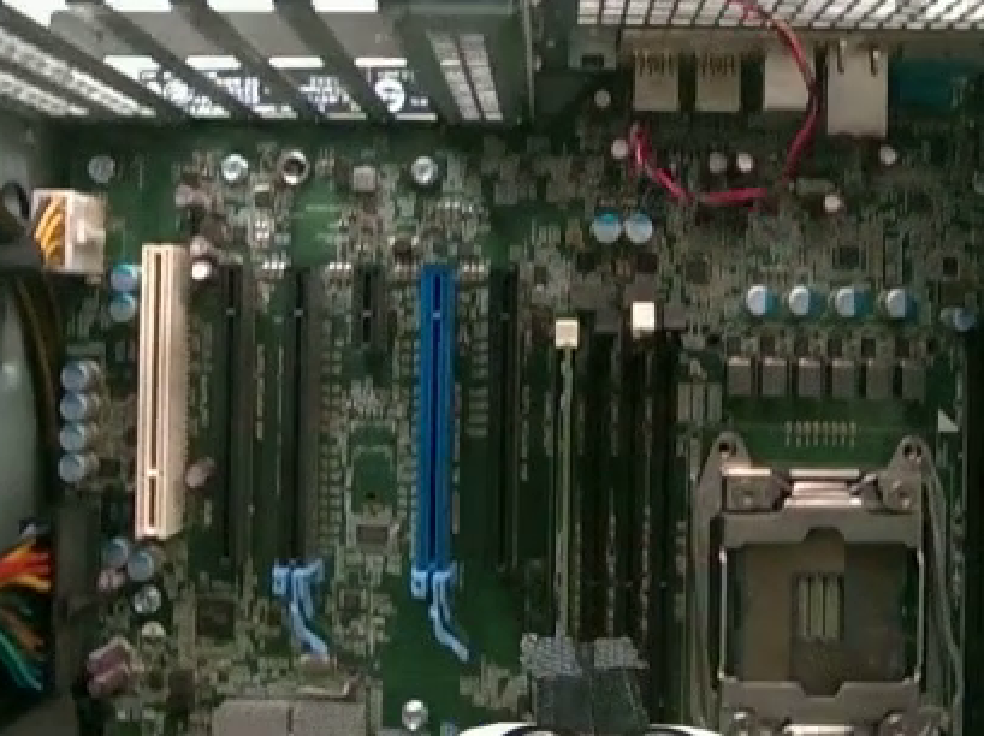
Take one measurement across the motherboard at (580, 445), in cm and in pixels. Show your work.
Actual size ≈ 27.4 cm
Opposite edges: (81, 487), (968, 413)
Size in the image = √((968 - 81)² + (487 - 413)²) = 890 px
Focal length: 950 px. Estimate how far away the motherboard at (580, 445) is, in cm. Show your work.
Distance = focal length × actual size / size in the image = 950 × 27.4 / 890 = 29.2 cm
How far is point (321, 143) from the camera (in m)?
0.294
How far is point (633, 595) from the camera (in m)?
0.286
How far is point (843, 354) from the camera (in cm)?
28.9
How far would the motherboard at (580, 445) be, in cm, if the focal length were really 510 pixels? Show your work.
Distance = focal length × actual size / size in the image = 510 × 27.4 / 890 = 15.7 cm
